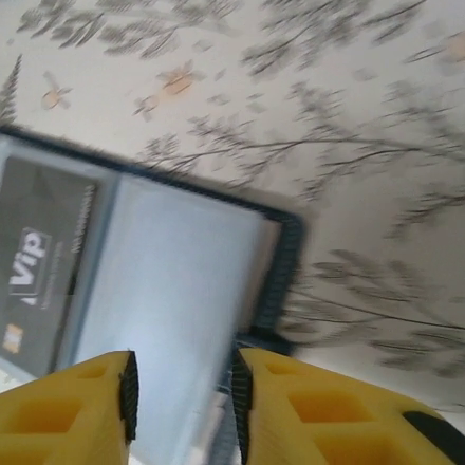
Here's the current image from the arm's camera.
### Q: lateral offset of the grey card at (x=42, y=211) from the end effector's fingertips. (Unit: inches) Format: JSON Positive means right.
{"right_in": -2}

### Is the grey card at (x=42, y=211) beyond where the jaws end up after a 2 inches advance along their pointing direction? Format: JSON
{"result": true}

